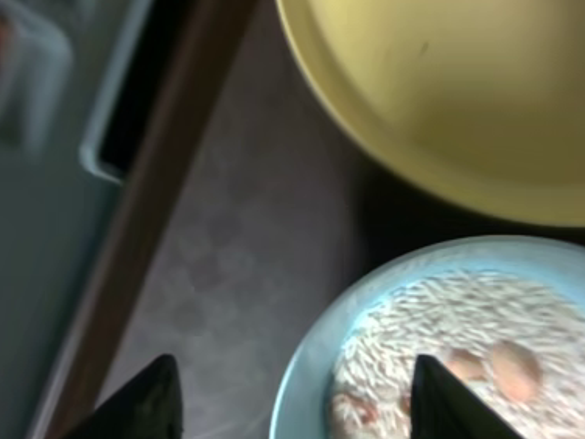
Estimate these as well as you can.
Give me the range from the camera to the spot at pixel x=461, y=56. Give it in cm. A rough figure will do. The depth is 17 centimetres.
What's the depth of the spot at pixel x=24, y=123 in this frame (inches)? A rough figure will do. The spot at pixel x=24, y=123 sits about 5 inches away.
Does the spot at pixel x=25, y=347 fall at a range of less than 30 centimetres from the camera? yes
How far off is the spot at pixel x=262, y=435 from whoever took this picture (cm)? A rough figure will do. Depth: 19 centimetres.
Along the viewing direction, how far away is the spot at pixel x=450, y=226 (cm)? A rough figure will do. Around 17 centimetres.
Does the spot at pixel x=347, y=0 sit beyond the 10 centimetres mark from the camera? yes
